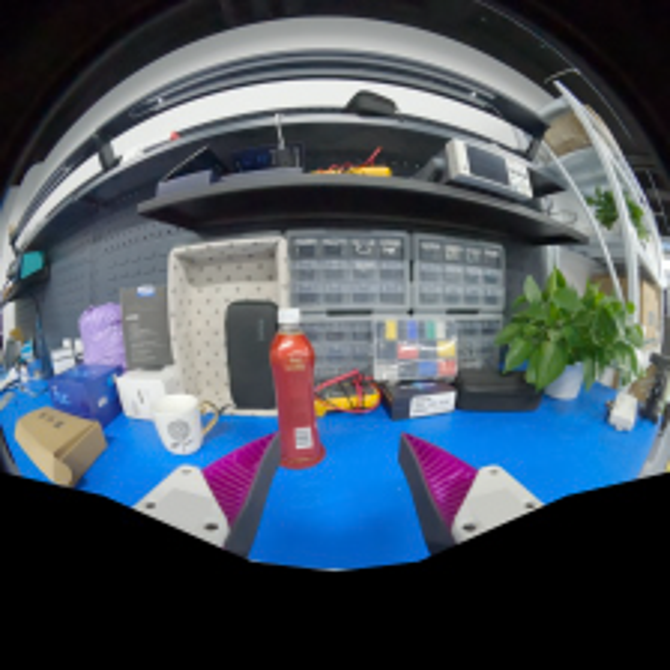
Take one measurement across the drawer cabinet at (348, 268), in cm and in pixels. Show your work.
Physical size ≈ 17.1 cm
Edges: (348, 234), (348, 309)
Apparent size = 309 - 234 = 75 px
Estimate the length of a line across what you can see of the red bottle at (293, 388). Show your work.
Physical size ≈ 4.8 cm
Edges: (276, 390), (312, 386)
Apparent size = √((312 - 276)² + (390 - 386)²) = 36 px
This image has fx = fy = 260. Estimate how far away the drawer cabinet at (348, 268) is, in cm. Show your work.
Distance = focal length × physical size / apparent size = 260 × 17.1 / 75 = 59.3 cm
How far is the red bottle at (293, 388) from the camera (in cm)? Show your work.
Distance = focal length × physical size / apparent size = 260 × 4.8 / 36 = 34.7 cm
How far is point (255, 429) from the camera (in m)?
0.457
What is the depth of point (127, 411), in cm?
42.6
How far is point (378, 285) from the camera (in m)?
0.583
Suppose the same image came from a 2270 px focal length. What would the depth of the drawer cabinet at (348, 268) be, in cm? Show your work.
Distance = focal length × physical size / apparent size = 2270 × 17.1 / 75 = 517.6 cm
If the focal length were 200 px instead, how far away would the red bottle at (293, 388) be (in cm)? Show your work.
Distance = focal length × physical size / apparent size = 200 × 4.8 / 36 = 26.7 cm
